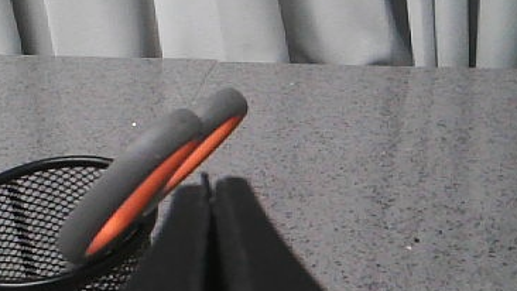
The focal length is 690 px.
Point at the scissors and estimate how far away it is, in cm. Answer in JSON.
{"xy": [173, 146], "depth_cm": 19.9}
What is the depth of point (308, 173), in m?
0.472
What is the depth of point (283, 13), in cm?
66.3
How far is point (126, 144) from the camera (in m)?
0.527
